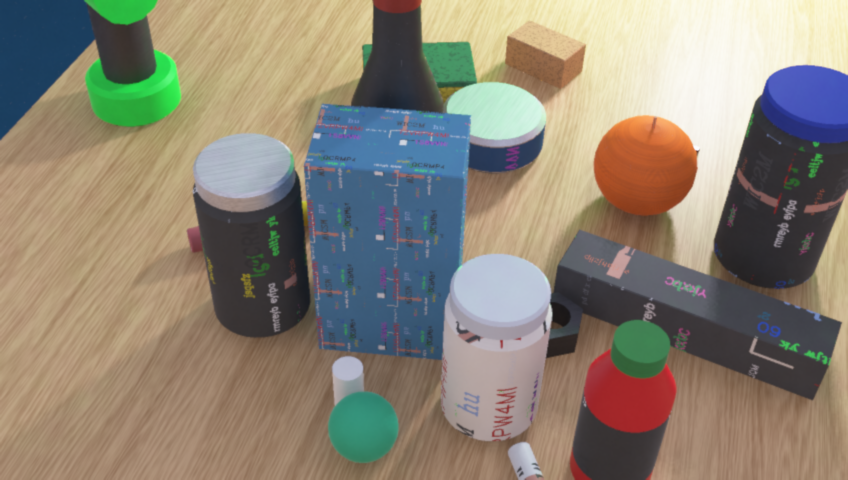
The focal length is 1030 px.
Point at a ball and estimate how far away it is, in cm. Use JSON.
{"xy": [363, 427], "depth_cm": 60.2}
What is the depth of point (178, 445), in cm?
63.7
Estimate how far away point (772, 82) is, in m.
0.669
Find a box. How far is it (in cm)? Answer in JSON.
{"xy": [545, 54], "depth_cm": 90.4}
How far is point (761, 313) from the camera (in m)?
0.674
